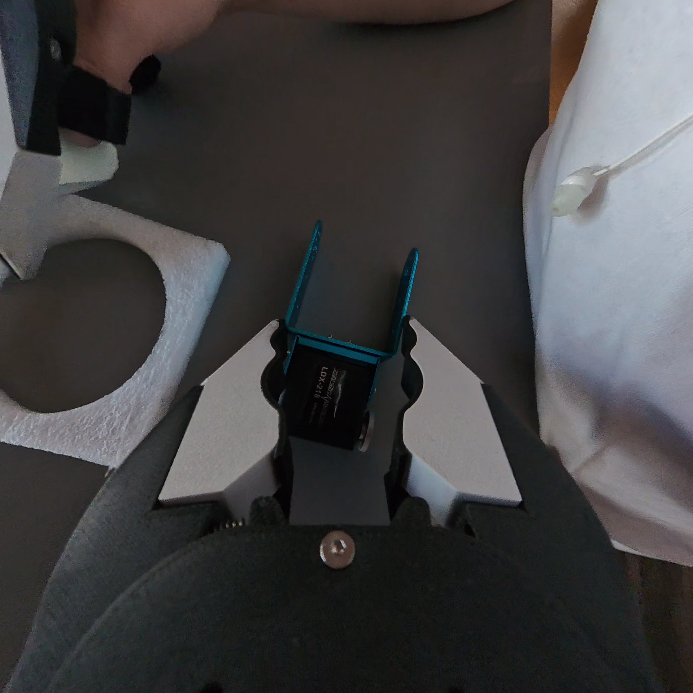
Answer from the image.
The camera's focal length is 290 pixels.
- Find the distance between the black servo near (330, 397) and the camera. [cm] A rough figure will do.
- 14 cm.
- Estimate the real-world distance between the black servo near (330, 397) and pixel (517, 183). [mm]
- 194 mm.
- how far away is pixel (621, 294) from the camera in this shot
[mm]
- 123 mm.
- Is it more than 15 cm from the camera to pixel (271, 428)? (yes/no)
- No.
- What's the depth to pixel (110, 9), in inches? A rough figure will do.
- 5 in.
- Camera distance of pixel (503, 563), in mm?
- 48 mm.
